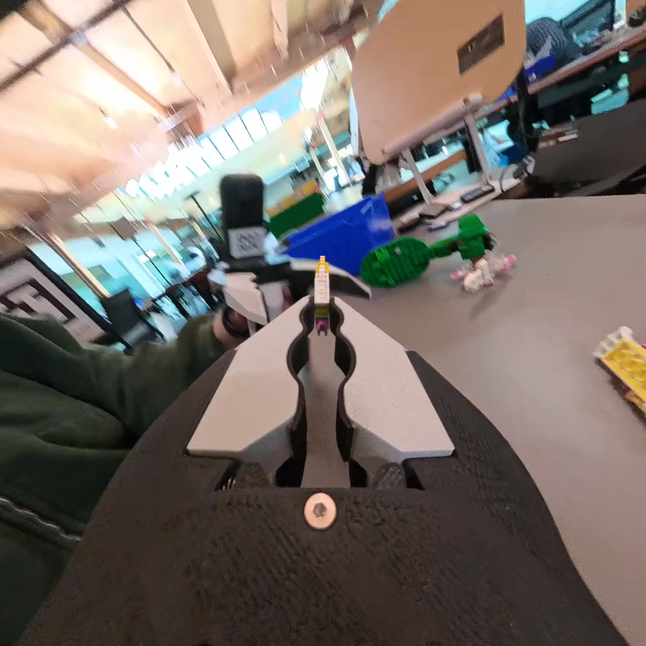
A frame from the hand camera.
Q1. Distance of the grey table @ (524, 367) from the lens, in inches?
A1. Estimated at 7.4 in.

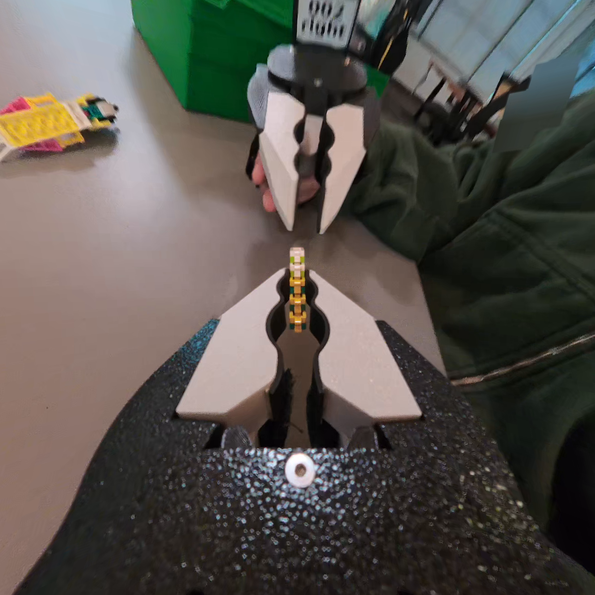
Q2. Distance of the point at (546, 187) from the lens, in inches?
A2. Estimated at 9.2 in.

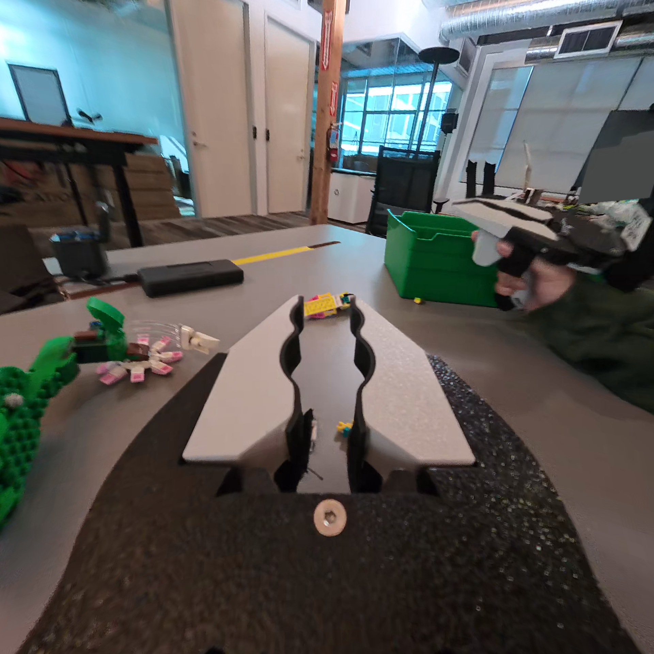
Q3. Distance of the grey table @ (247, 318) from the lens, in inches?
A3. Estimated at 13.1 in.

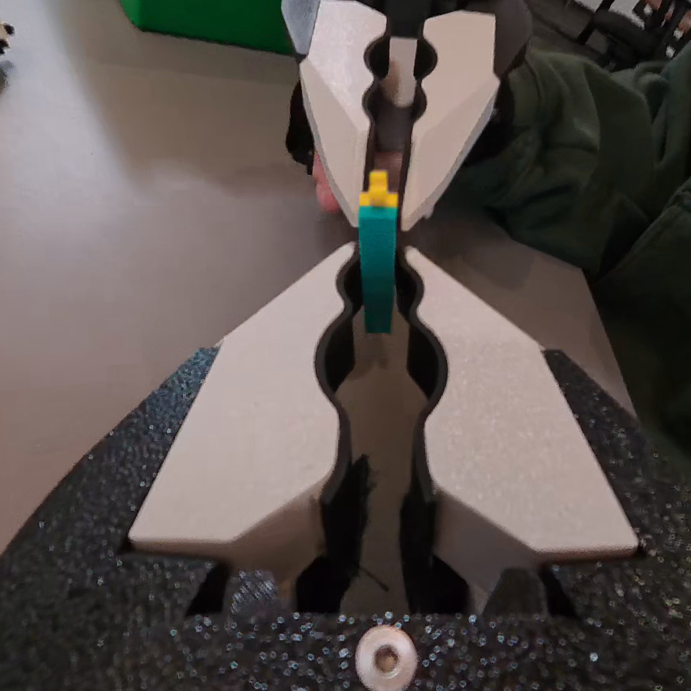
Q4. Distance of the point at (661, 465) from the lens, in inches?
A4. Estimated at 2.9 in.

